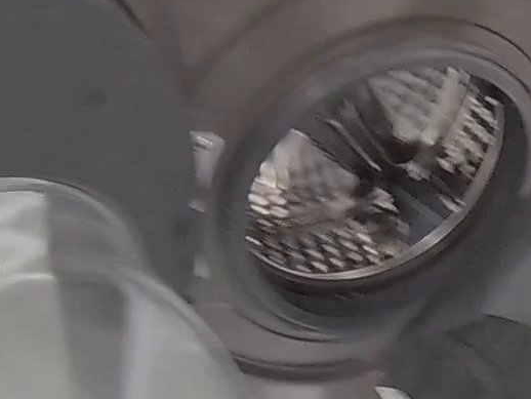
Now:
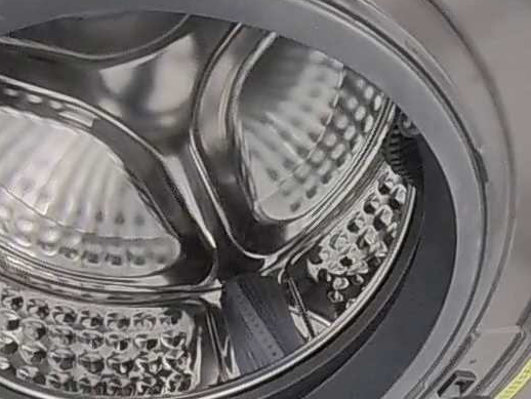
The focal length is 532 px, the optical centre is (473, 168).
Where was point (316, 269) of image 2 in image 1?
[447, 163]
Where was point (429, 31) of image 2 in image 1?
[481, 40]
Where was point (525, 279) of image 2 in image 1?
out of view
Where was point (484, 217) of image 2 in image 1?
out of view
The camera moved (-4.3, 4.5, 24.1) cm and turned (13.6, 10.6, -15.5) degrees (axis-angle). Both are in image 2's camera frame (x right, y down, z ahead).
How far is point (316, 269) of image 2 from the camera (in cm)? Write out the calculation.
In image 1: (447, 163)
Lens distortion: too large to triangulate
Depth ≈ 56.8 cm
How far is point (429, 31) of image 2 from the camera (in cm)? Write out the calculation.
In image 1: (481, 40)
Lens distortion: small
With the camera's turn undone = (481, 40) rotated by (-13.6, -10.6, 15.5) degrees = (400, 160)
Disparity in y = 160 - 31 = 129 px
Pixels from centre = 160 - 168 = -8 px
Depth = (focal length · move down - pixels from centre · move ahead) / disparity = (532 · 4.5 - (-8) · 24.1) / 129 = (2394 - (-192.8)) / 129 = 2586.8 / 129 = 20.1 cm
